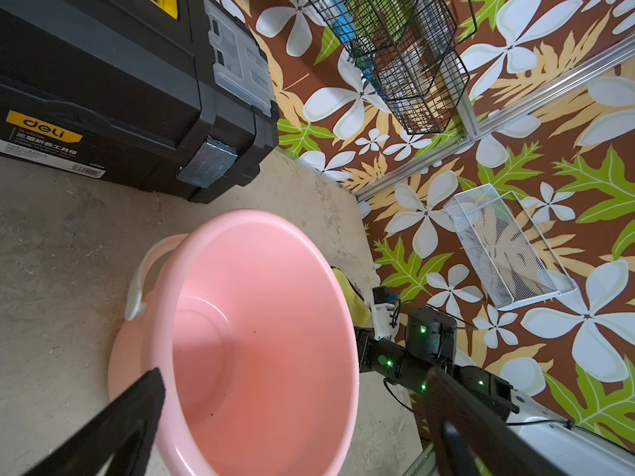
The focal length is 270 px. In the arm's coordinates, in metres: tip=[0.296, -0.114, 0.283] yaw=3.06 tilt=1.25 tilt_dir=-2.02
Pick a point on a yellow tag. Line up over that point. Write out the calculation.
Yellow tag: at (43, 125)
Spot straight below the gripper: (175, 403)
Gap right in the image ~ -0.131 m
Gap up in the image ~ 0.202 m
Image right, in the arm's axes = (cos(yaw), sin(yaw)) = (cos(3.06), sin(3.06)) = (-0.997, 0.082)
Image up, in the arm's axes = (-sin(yaw), cos(yaw)) = (-0.082, -0.997)
Move = gap right * image right + gap up * image up = -0.131 * (-0.997, 0.082) + 0.202 * (-0.082, -0.997) = (0.114, -0.212) m
Goal = tip + move = (0.296, -0.114) + (0.114, -0.212) = (0.410, -0.326) m
Length of the move = sqrt(0.114**2 + (-0.212)**2) = 0.241 m
Lined up already (within 0.02 m)? 0.241 >= 0.02, so no
